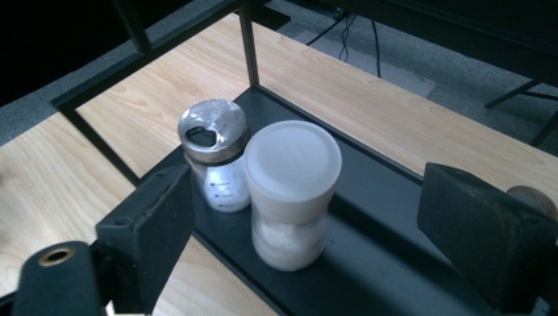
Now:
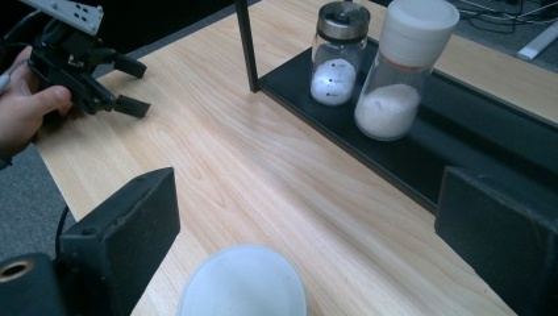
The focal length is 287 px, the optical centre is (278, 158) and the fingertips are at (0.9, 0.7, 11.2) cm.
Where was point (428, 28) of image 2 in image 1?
[302, 199]
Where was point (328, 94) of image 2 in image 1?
[221, 205]
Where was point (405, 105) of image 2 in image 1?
[304, 245]
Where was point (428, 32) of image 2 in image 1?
[301, 203]
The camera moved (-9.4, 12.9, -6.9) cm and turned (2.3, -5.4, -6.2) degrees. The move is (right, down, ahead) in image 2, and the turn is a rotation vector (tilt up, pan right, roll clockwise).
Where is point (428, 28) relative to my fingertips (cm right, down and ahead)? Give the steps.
Match in image 1: (302, 199)
Lens distortion: small
With the camera's turn undone = (302, 199) rotated by (-2.3, 5.4, 6.2) degrees = (324, 215)
Shift in y = 215 - 28 = 187 px
Pixels from centre = 215 - 158 = 57 px
Depth = (focal length × move down - pixels from centre × move ahead) / shift = (287 × 12.9 - 57 × (-6.9)) / 187 = (3702.3 - (-393.3)) / 187 = 4095.6 / 187 = 21.9 cm
Right of the camera = (x - centre x) × depth / focal length = (428 - 278) × 21.9 / 287 = 11.4 cm
Down from the camera = (y - centre y) × depth / focal length = (28 - 158) × 21.9 / 287 = -9.9 cm
From the fingertips = (right, down, depth) - fingertips = (11.4, -9.9, 21.9) - (0.9, 0.7, 11.2) = (10.5, -10.6, 10.7) cm
Between the fingers? no
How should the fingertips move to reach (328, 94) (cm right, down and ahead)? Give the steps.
Match in image 1: (221, 205)
Lens distortion: small
With the camera's turn undone = (221, 205) rotated by (-2.3, 5.4, 6.2) degrees = (243, 211)
Shift in y = 211 - 94 = 117 px
Pixels from centre = 211 - 158 = 53 px
Depth = (focal length × move down - pixels from centre × move ahead) / shift = (287 × 12.9 - 53 × (-6.9)) / 117 = (3702.3 - (-365.7)) / 117 = 4068 / 117 = 34.8 cm
Right of the camera = (x - centre x) × depth / focal length = (328 - 278) × 34.8 / 287 = 6.1 cm
Down from the camera = (y - centre y) × depth / focal length = (94 - 158) × 34.8 / 287 = -7.8 cm
From the fingertips = (right, down, depth) - fingertips = (6.1, -7.8, 34.8) - (0.9, 0.7, 11.2) = (5.2, -8.5, 23.6) cm
Between the fingers? no
